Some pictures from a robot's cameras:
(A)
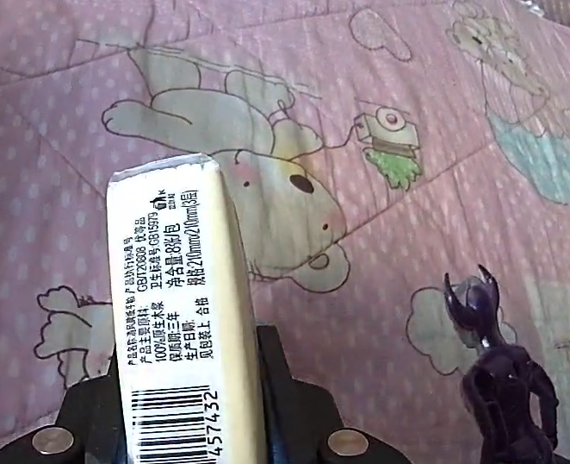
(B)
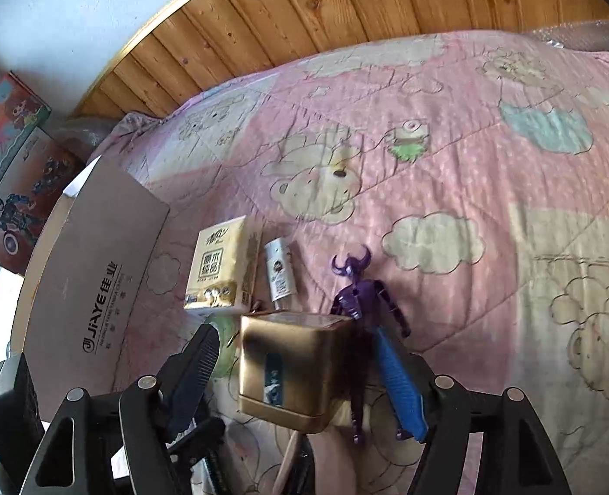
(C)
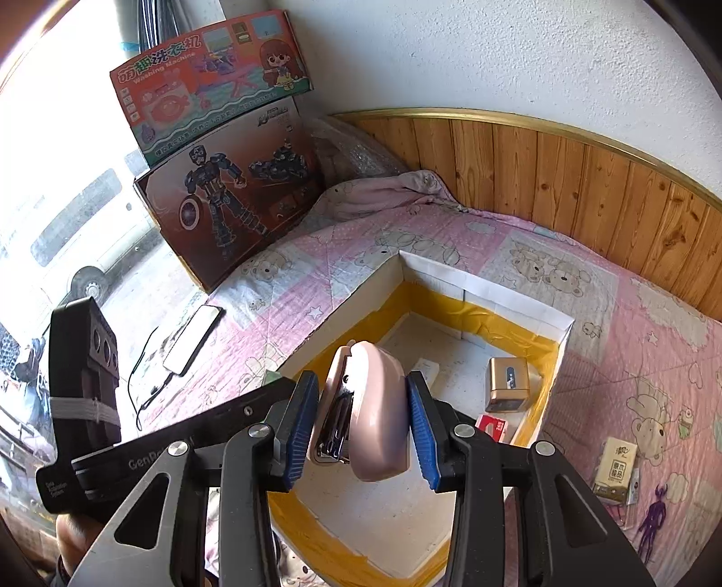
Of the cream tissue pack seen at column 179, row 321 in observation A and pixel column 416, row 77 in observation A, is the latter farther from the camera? yes
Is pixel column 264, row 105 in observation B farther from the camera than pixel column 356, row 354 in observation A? yes
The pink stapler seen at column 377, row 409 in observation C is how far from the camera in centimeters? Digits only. 10.1
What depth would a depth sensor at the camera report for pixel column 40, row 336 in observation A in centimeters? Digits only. 15.0
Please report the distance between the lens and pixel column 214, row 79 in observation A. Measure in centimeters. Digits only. 23.9
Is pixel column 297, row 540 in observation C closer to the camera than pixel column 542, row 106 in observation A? yes
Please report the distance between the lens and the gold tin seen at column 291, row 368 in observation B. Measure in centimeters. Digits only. 10.6
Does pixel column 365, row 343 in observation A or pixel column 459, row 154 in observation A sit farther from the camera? pixel column 459, row 154 in observation A
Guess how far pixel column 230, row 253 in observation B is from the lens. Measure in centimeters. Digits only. 19.1
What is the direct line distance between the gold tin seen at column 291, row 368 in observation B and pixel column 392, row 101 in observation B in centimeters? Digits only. 26.1
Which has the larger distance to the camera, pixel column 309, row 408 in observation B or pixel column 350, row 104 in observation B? pixel column 350, row 104 in observation B
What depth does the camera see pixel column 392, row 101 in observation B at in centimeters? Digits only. 23.8
